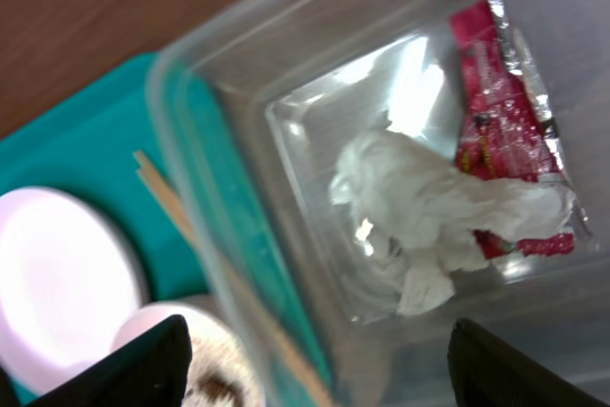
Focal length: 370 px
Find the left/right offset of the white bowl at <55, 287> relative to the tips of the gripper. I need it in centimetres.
left 23.4 centimetres

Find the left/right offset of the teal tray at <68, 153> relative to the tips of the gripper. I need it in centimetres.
left 20.7 centimetres

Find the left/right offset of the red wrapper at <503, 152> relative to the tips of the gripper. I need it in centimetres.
right 9.4 centimetres

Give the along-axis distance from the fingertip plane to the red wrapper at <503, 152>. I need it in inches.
4.3 inches

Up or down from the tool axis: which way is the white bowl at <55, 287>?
down

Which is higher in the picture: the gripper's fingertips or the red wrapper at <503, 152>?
the red wrapper at <503, 152>

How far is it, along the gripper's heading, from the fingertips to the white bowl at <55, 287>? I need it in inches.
7.4 inches

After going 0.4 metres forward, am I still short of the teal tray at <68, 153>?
no

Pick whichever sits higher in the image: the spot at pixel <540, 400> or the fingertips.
the fingertips

